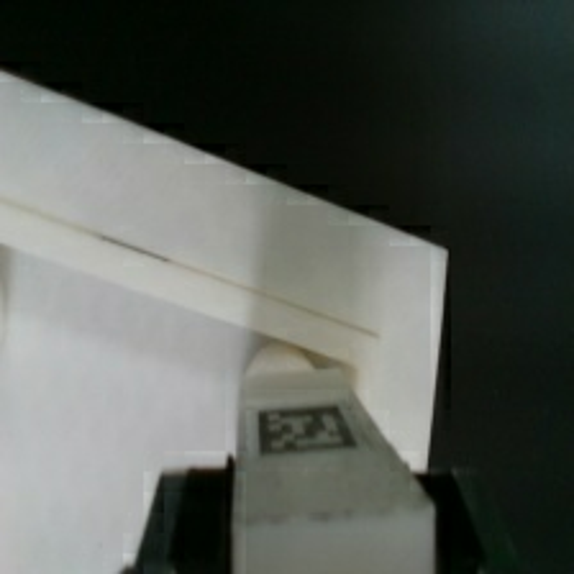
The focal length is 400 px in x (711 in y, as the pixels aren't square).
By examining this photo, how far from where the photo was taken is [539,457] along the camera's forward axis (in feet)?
0.551

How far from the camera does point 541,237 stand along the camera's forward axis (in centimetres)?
16.7

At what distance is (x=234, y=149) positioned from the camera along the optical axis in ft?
0.493

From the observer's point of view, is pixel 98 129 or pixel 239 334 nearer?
pixel 98 129

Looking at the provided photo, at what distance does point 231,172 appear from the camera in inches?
4.88

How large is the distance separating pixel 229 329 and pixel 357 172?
0.060 m

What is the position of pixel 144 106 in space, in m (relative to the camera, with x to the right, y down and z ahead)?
(-0.053, -0.036, 0.146)

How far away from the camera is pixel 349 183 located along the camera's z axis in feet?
0.513

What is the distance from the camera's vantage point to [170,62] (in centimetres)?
14.7

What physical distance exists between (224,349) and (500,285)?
0.112m

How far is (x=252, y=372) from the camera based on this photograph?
0.479 ft

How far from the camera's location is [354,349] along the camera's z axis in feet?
0.426

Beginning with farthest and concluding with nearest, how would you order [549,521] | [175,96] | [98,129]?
1. [549,521]
2. [175,96]
3. [98,129]

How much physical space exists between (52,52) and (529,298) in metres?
0.189

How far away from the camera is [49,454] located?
0.467 feet

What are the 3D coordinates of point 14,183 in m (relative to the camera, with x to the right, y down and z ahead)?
(-0.080, -0.016, 0.117)

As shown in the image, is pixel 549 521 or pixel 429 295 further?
pixel 549 521

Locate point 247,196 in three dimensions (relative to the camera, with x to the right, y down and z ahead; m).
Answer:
(-0.014, -0.015, 0.125)

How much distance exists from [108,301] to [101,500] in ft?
0.132

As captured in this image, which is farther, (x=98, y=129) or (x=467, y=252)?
(x=467, y=252)

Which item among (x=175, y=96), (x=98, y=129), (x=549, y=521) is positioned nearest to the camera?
(x=98, y=129)

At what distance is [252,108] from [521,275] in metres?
0.115

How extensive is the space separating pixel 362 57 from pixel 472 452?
9.9 cm
